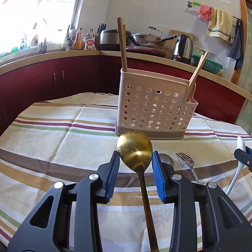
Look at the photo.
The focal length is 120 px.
Query: From this vantage point, how far off is the beige perforated utensil holder at (153, 108)?
[A] 239mm [B] 338mm
Result: A
Query: Quick check: how far is the fork at (187, 163) from the steel spoon at (167, 159)?
[A] 7mm [B] 27mm [C] 51mm [D] 14mm
Result: C
Query: Please report the distance between the lens and the spot at (165, 188).
[A] 34mm [B] 65mm [C] 18mm [D] 9mm
Result: B
Query: The kettle at (182, 48) is how far from the camera?
[A] 624mm [B] 221mm [C] 371mm
Result: A
Query: Of the striped tablecloth at (48, 135) and the spot at (149, 195), which is a longer way from the camera?
[A] the striped tablecloth at (48, 135) [B] the spot at (149, 195)
Result: A
Query: At what distance from the camera does the steel spoon at (167, 159) appear?
[A] 222mm [B] 602mm [C] 366mm [D] 135mm
Result: A
Query: At what distance from the camera does the fork at (187, 163) appear?
[A] 370mm [B] 135mm [C] 223mm [D] 81mm
Result: C
Query: Between the spot at (84, 168) and the spot at (78, 62), which is further from where the shot was taken?
[A] the spot at (78, 62) [B] the spot at (84, 168)
Result: A
